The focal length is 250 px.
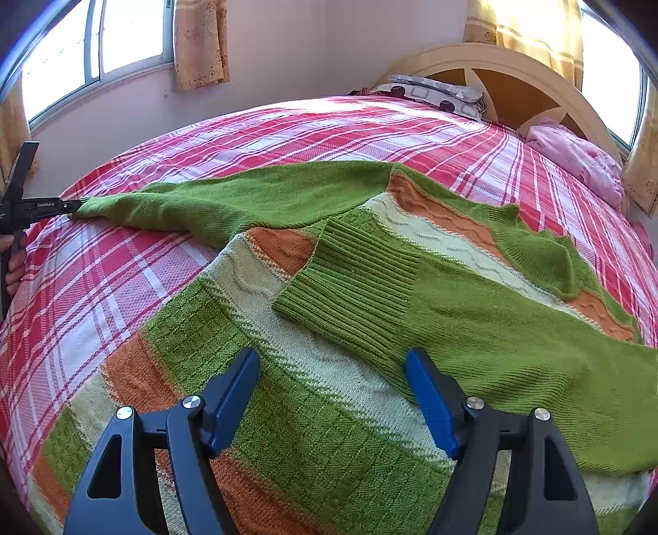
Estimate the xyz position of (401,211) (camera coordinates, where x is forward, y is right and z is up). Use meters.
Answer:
(0.210, 0.061, 0.063)

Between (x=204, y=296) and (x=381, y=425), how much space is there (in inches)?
4.46

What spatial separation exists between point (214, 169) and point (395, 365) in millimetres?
311

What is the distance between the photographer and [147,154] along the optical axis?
36.1cm

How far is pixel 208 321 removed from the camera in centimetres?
12.5

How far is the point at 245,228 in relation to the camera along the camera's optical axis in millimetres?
160

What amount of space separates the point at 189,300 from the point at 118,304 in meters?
0.073

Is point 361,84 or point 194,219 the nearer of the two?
point 194,219

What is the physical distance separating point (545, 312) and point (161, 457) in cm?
24.0

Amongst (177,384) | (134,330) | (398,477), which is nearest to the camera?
(398,477)

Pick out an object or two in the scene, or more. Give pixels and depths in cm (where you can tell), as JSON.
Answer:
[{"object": "grey patterned pillow", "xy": [432, 93], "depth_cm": 95.2}, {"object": "pink pillow", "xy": [576, 161]}, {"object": "ribbed cuff", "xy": [350, 288], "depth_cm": 14.1}, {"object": "cream headboard", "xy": [514, 66]}]

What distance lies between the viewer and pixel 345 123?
0.444m

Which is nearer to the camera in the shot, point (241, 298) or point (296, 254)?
point (241, 298)

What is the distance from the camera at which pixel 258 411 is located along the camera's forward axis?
0.097 metres

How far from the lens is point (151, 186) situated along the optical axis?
0.236 m

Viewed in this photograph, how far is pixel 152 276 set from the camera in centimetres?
15.4

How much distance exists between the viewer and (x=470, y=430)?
0.190ft

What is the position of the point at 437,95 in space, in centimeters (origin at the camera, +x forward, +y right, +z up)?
(94.4, 54.5, 96.4)
